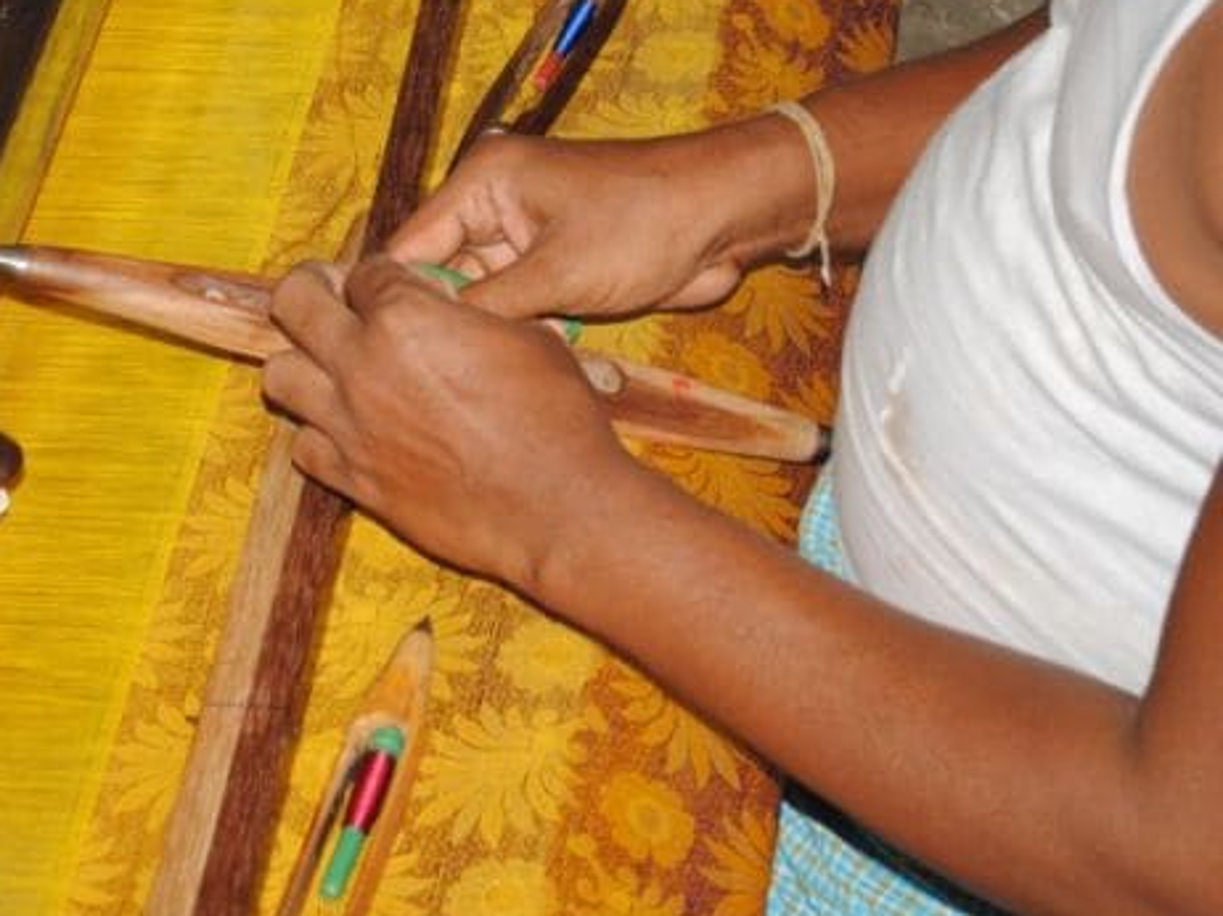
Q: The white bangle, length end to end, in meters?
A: 0.06 metres.
